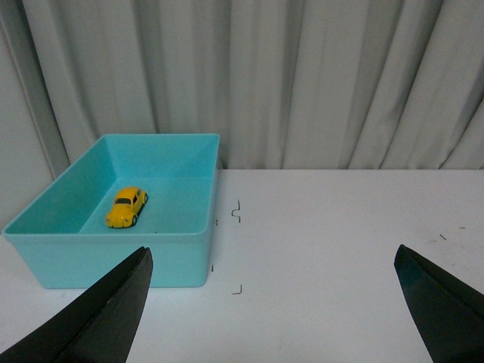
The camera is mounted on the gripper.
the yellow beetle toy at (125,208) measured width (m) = 0.046
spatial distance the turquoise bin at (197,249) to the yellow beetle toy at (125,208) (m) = 0.203
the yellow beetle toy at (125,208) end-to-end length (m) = 0.080
